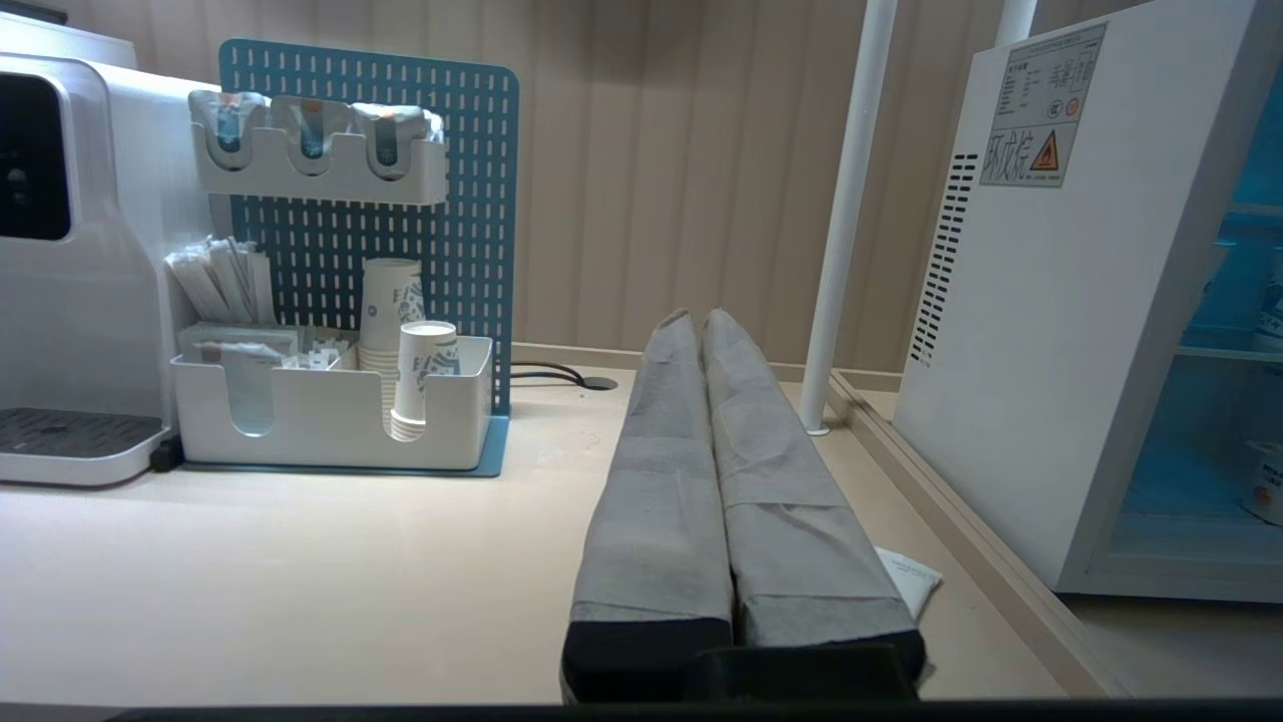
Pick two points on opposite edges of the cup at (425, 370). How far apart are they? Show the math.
Actual size ≈ 5.5 cm
Edges: (398, 368), (458, 374)
Size in the image = √((458 - 398)² + (374 - 368)²) = 60 px
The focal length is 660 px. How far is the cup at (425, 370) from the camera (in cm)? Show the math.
Distance = focal length · actual size / size in the image = 660 · 5.5 / 60 = 60.5 cm
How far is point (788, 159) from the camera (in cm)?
95.3
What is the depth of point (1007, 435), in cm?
60.0
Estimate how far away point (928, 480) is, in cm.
69.3
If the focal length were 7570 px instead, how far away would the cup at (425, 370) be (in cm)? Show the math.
Distance = focal length · actual size / size in the image = 7570 · 5.5 / 60 = 693.9 cm
